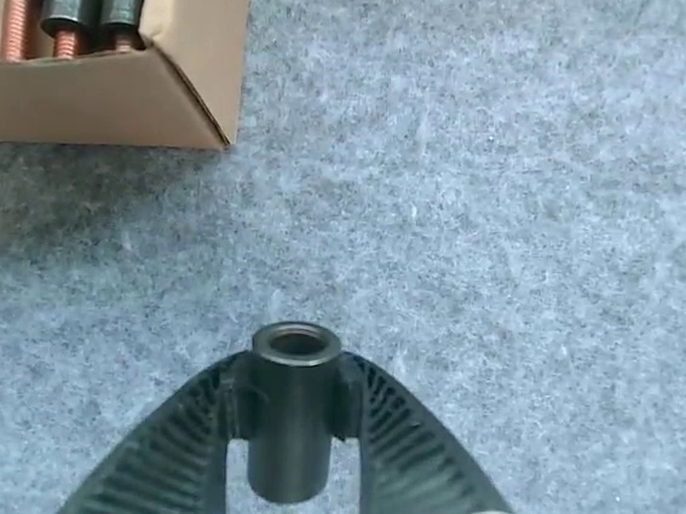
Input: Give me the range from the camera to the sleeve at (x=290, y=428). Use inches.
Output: The depth is 4 inches.
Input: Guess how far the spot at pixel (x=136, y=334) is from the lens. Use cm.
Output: 18 centimetres from the camera.
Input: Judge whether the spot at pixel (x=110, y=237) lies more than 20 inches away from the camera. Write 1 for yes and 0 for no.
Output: 0
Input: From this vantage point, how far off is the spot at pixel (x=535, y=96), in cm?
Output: The spot at pixel (x=535, y=96) sits about 18 centimetres away.
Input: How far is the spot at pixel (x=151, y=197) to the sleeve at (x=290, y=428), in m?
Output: I'd say 0.11 metres.
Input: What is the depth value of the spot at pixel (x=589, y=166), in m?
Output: Its depth is about 0.17 metres.
